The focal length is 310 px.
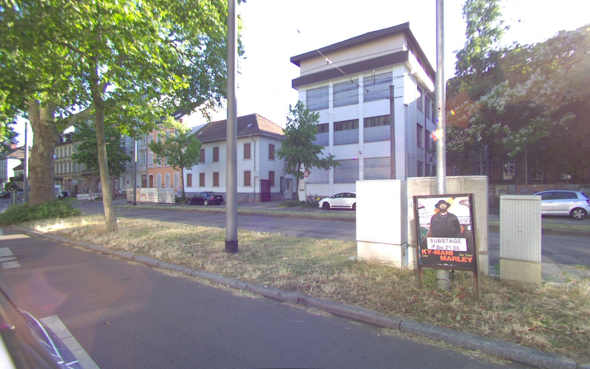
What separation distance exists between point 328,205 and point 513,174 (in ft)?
90.8

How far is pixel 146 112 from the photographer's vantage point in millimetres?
7739

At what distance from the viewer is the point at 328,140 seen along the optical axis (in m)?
31.1

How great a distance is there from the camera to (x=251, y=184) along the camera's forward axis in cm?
3667

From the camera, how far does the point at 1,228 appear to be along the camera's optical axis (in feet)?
42.1

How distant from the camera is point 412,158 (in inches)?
1127

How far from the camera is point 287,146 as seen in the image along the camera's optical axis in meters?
26.5

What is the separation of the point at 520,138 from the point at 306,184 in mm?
18310

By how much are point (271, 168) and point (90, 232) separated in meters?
29.2

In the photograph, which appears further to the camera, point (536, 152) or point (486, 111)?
point (536, 152)

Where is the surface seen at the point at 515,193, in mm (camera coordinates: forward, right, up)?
(4214, 3095, -139)

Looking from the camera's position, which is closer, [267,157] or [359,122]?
[359,122]

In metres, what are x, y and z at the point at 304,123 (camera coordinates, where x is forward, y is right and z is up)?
(27.09, 1.24, 5.13)

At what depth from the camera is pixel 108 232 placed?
893 cm

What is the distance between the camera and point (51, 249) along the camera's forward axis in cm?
774

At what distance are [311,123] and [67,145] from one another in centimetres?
6434

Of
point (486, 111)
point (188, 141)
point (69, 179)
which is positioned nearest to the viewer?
point (486, 111)

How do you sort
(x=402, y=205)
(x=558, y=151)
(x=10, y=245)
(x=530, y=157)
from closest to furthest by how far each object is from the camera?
(x=402, y=205)
(x=10, y=245)
(x=558, y=151)
(x=530, y=157)

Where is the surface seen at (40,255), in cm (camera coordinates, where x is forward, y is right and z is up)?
(698, -569, -160)

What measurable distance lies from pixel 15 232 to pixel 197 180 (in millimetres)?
31174

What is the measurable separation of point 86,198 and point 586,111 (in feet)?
218

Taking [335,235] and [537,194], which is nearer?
[537,194]

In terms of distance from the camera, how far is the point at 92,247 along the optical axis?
299 inches
